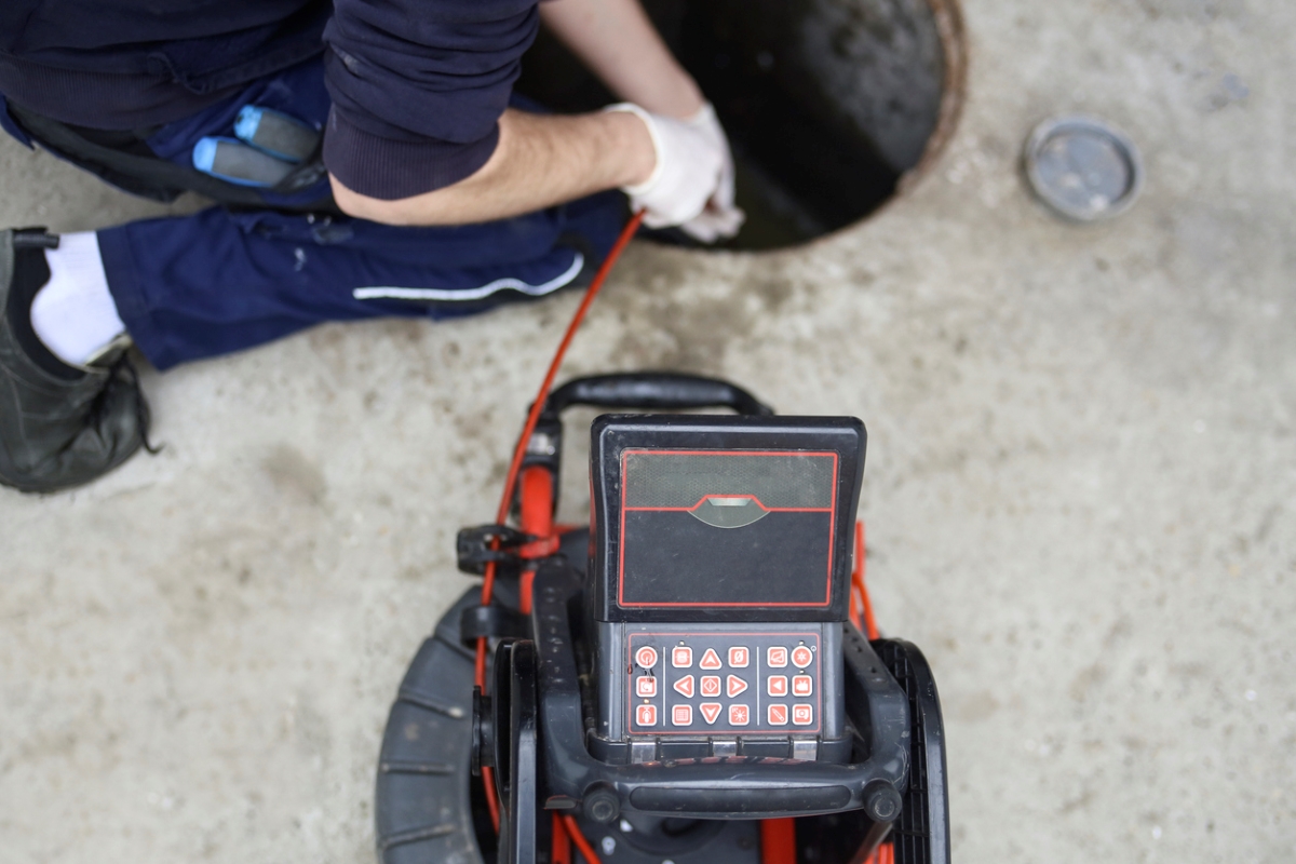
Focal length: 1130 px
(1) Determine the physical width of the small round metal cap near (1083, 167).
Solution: Maybe 104 mm.
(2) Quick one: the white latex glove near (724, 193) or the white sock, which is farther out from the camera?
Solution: The white latex glove sits farther back.
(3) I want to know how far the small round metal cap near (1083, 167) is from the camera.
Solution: That's 1178 mm.
